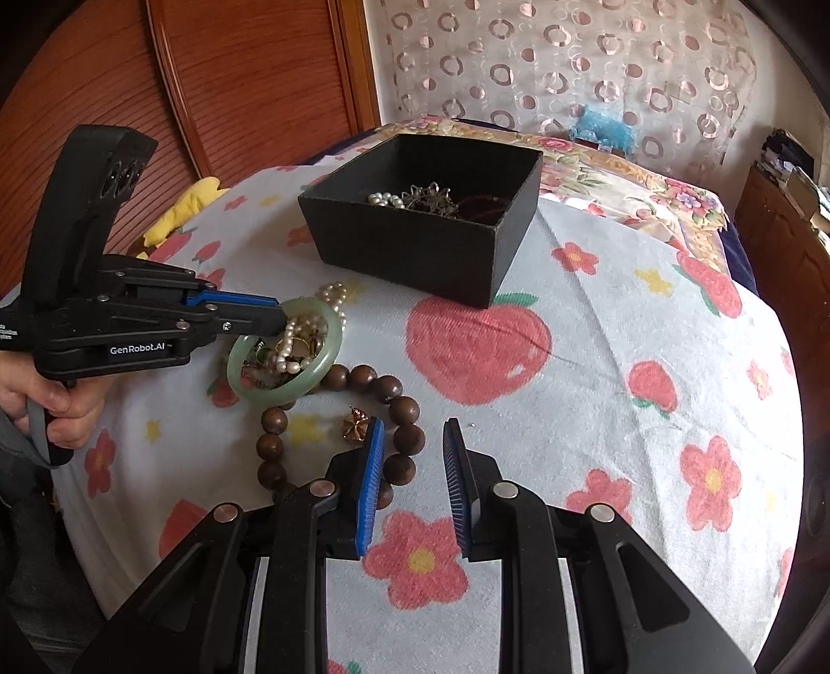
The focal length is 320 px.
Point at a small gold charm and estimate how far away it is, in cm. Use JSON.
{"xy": [356, 424], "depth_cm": 14.2}
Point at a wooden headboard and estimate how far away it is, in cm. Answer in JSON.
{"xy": [252, 111], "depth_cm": 68.4}
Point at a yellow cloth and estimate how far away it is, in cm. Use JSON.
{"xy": [200, 195], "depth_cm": 48.5}
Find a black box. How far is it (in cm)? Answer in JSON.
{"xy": [459, 261], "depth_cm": 15.7}
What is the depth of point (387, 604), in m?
0.098
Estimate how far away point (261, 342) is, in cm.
17.5
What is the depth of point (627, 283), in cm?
18.1
